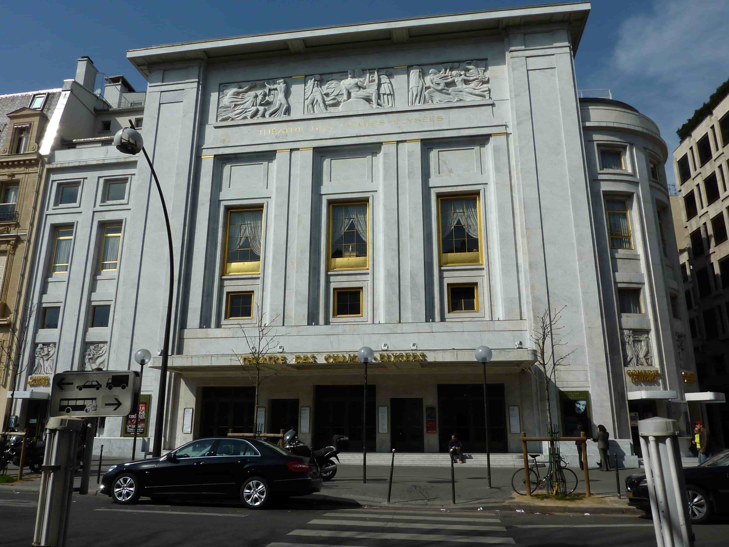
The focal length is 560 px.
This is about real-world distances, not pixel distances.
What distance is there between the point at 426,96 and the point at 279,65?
829cm

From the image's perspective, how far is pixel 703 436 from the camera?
18078 millimetres

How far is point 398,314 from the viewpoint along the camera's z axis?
978 inches

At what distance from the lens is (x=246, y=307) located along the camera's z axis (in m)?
26.7

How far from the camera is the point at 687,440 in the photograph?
76.5ft

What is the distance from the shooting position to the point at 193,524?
961 cm

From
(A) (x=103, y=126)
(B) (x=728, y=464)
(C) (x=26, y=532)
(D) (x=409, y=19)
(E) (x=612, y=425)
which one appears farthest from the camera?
(A) (x=103, y=126)

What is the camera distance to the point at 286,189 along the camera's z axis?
1085 inches

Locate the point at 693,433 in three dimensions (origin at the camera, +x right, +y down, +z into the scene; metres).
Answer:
(13.99, 6.80, 23.86)

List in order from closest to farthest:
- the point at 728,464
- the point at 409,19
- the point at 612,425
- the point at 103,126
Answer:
the point at 728,464 → the point at 612,425 → the point at 409,19 → the point at 103,126

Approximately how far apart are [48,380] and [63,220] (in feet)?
27.8

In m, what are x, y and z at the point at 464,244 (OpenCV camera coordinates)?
(4.63, -1.34, 25.97)

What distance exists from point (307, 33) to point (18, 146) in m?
17.8

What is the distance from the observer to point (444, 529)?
949 cm

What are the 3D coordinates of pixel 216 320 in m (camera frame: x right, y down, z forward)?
(-6.98, 2.21, 26.50)

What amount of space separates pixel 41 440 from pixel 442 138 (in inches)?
832

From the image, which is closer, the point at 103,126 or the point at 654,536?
the point at 654,536

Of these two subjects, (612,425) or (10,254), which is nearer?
(612,425)

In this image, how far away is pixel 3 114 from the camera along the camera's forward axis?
34688 mm

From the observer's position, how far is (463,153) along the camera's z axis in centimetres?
2725

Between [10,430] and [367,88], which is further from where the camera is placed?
[367,88]

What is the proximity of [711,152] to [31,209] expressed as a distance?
140ft

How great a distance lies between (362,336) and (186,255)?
9607mm
